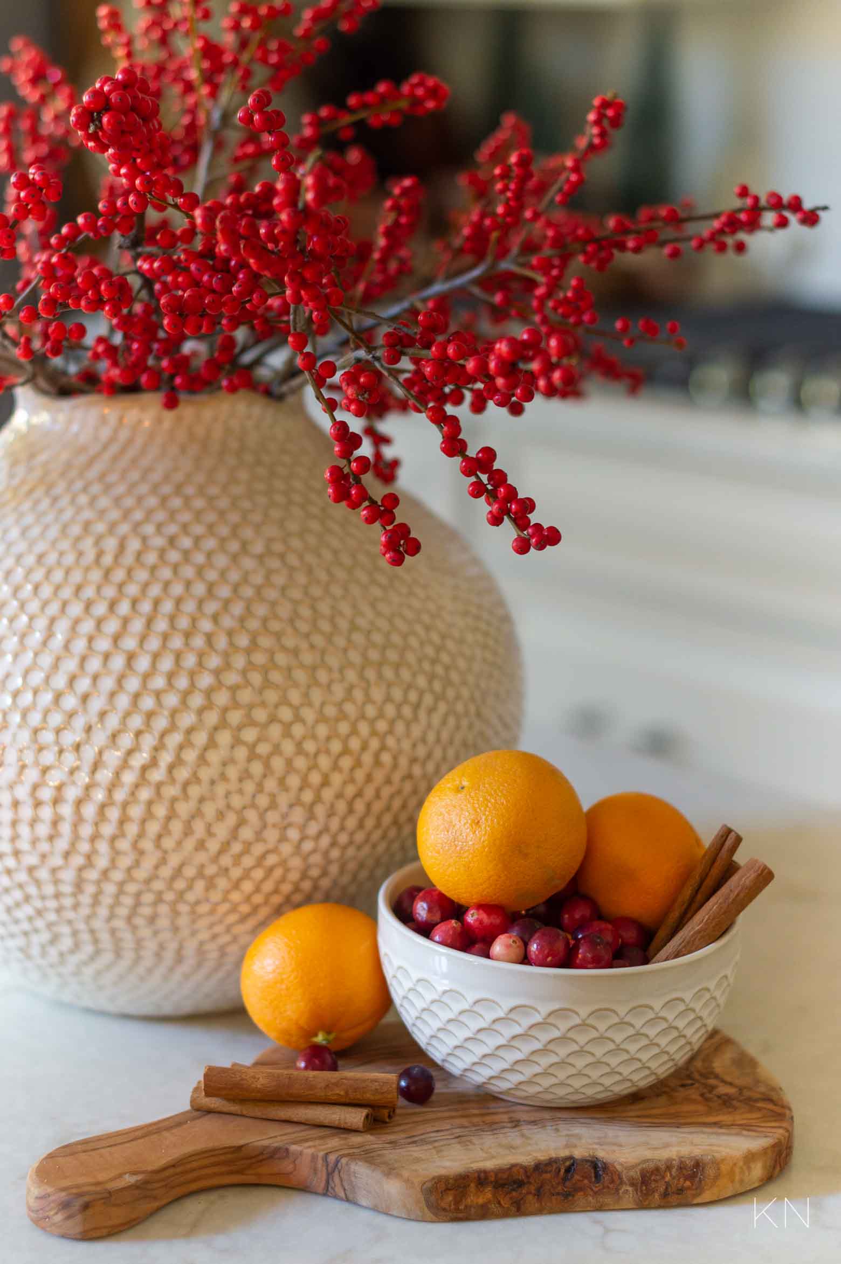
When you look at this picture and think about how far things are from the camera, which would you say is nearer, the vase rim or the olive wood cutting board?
The olive wood cutting board.
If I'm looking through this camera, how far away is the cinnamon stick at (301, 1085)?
83.6 cm.
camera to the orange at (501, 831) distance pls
83.0 cm.
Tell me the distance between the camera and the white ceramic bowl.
80.1 cm.
